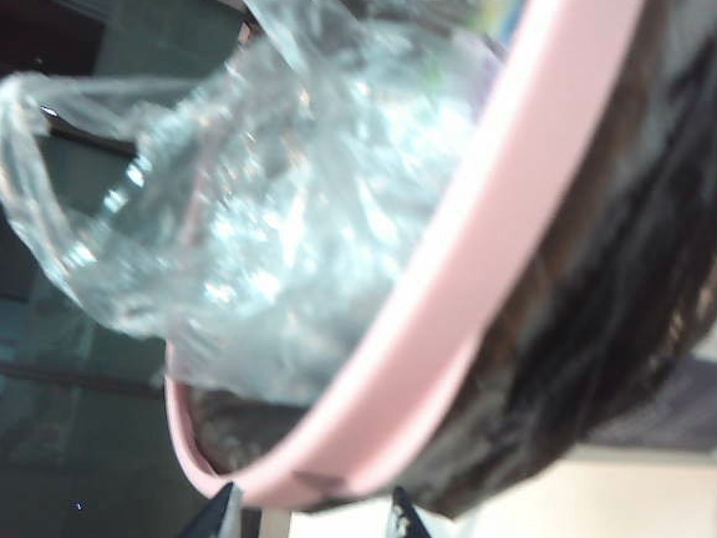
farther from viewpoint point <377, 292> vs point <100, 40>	Point <100, 40>.
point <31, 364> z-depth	7.6 ft.
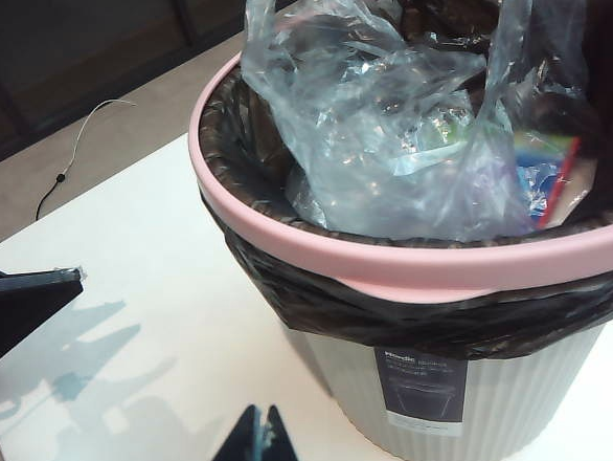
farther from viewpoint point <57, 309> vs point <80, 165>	Point <80, 165>.
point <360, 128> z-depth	0.7 ft.
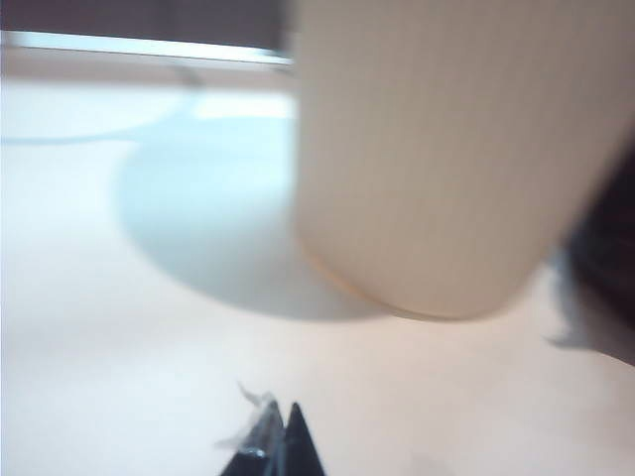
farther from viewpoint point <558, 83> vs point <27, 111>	Point <27, 111>.
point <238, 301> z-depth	0.9 ft.
